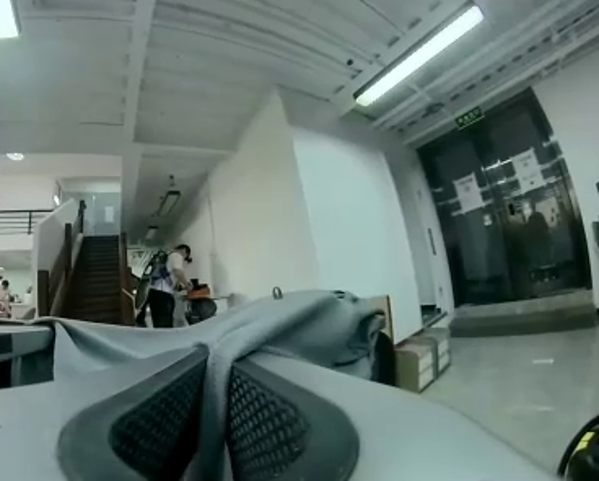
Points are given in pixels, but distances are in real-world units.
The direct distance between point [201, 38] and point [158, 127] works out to 1.21 m.
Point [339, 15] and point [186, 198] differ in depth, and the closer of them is point [339, 15].
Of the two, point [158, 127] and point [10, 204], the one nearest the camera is point [158, 127].
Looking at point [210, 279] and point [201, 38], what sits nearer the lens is point [201, 38].
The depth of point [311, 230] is 1.95 m.
